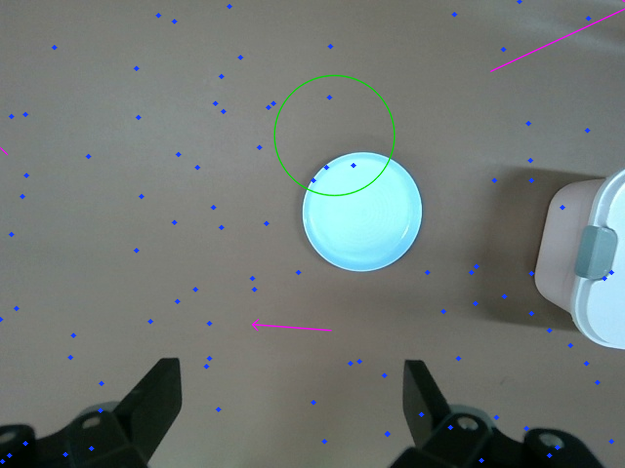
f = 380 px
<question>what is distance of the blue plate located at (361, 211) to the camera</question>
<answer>Looks like 59.8 cm.</answer>
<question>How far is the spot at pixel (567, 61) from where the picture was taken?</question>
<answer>57.7 cm from the camera.</answer>
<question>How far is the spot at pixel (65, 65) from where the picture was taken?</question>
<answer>Its depth is about 56.9 cm.</answer>
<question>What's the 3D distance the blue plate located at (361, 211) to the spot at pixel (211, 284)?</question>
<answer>Straight line: 27.0 cm.</answer>
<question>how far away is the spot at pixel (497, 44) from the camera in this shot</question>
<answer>That's 57.2 cm.</answer>
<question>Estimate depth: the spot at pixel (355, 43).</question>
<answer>Roughly 57.0 cm from the viewpoint.</answer>
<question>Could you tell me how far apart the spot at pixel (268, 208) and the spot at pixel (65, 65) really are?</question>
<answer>Around 37.3 cm.</answer>
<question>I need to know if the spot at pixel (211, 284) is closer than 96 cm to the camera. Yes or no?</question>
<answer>Yes.</answer>
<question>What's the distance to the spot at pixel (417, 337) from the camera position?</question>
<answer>Looks like 63.4 cm.</answer>
